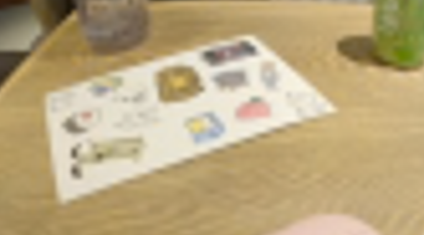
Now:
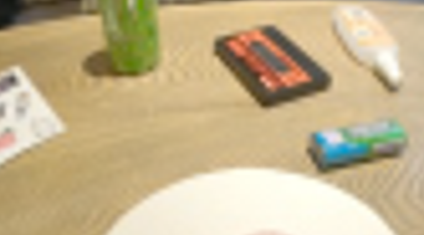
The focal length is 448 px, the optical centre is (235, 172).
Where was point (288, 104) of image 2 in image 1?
out of view
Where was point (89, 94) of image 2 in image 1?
[354, 78]
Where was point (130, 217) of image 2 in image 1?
out of view
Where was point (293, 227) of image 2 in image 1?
out of view
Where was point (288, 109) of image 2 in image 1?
out of view
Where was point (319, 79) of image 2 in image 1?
out of view
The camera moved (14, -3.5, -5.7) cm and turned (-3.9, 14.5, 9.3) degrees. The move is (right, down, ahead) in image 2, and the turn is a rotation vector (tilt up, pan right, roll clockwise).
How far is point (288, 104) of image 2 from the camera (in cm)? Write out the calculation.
Same point in image 1: out of view, so can't triangulate
Depth by eye ≈ 42.4 cm
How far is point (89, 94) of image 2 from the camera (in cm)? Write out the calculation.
Same point in image 1: (354, 78)
Lens distortion: too large to triangulate
Depth by eye ≈ 43.7 cm
